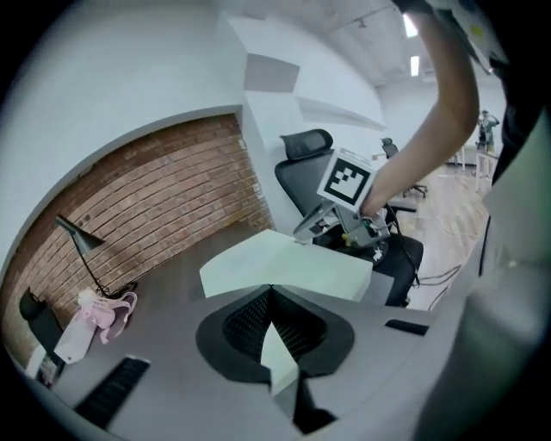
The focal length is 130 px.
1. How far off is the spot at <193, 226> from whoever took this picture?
Around 27.4 in
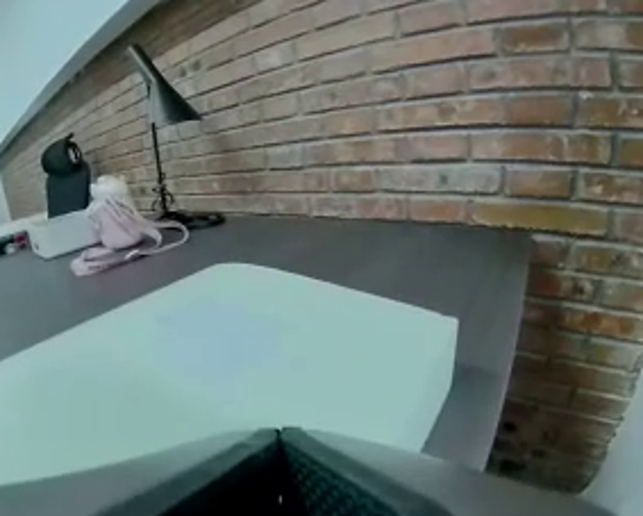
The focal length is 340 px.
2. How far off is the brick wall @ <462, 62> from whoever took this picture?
Around 21.6 in
